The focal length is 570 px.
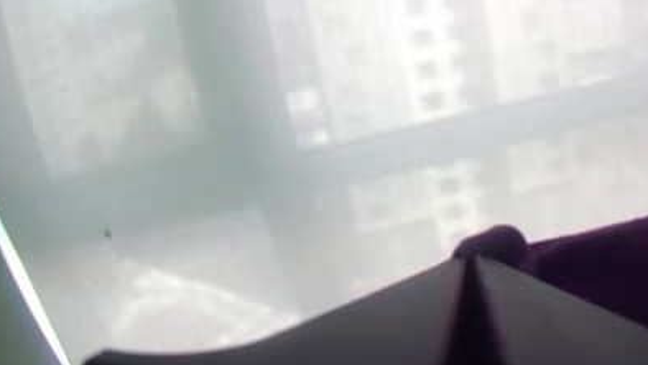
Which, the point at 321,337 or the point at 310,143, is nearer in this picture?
the point at 321,337

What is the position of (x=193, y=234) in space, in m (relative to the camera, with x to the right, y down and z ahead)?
(-0.231, 0.092, 0.976)

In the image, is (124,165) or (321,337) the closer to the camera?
(321,337)

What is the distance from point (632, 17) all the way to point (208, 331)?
0.964 metres

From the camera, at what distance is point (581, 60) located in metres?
0.872

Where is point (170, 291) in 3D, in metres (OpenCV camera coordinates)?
(-0.291, 0.202, 1.017)

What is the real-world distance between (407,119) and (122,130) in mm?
476

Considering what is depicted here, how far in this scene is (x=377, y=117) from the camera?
35.77 inches

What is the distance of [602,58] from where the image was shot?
86.9 cm

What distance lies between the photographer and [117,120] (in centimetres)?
90.3

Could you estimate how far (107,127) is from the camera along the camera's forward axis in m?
0.906

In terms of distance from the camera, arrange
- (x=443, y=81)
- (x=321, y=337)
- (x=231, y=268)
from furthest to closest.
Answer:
(x=231, y=268) → (x=443, y=81) → (x=321, y=337)

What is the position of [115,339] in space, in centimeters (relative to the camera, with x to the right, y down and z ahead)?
(-42.9, 31.4, 106.1)

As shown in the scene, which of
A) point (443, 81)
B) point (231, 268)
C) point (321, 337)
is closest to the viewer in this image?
point (321, 337)

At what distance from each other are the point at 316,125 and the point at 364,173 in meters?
0.114

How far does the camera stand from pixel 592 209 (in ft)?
3.191

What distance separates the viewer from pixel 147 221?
966 mm

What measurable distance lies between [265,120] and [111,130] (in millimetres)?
268

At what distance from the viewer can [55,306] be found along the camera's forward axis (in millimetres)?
1038

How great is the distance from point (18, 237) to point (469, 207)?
0.855 meters

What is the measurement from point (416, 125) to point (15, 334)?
949mm

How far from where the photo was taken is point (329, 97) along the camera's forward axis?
897 millimetres

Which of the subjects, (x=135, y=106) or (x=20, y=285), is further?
(x=20, y=285)
